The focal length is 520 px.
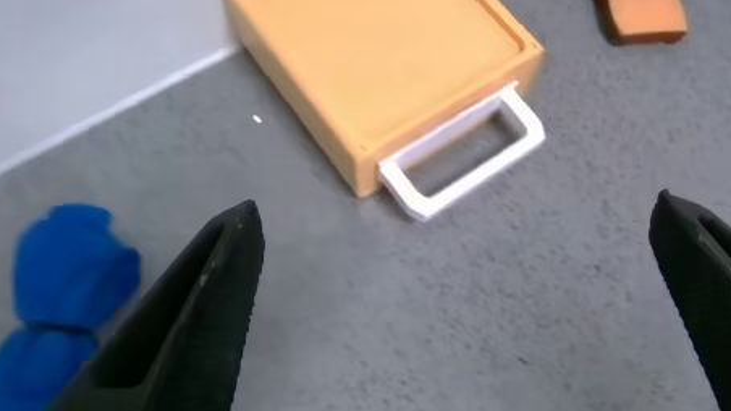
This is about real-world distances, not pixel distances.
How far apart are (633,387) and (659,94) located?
0.30 metres

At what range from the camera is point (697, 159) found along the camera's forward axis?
0.49 m

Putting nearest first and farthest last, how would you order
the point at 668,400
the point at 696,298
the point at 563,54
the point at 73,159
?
the point at 696,298
the point at 668,400
the point at 73,159
the point at 563,54

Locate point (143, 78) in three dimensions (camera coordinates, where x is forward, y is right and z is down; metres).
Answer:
(0.506, -0.202, -0.115)

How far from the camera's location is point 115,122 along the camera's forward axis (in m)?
0.51

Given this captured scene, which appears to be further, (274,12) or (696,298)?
(274,12)

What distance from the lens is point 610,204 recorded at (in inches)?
18.54

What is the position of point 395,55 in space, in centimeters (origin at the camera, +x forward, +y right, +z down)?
(44.6, 2.7, -12.5)

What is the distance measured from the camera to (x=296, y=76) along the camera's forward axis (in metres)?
0.44

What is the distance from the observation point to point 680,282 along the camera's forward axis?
10.1 cm

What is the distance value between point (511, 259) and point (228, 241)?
1.260 feet

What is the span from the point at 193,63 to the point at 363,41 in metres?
0.18

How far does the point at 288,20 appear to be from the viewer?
0.46m

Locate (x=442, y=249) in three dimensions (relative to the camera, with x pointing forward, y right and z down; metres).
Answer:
(0.455, 0.069, 0.039)

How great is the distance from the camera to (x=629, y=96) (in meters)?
0.52

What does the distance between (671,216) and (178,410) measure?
10.0cm

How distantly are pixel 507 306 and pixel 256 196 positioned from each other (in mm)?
240

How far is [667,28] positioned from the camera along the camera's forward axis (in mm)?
527

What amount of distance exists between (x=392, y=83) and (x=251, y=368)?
0.840 ft

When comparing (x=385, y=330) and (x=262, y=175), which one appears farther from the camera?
(x=262, y=175)

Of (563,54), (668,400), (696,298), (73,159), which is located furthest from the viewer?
(563,54)

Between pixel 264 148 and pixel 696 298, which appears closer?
pixel 696 298

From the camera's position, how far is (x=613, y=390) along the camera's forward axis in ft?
1.33
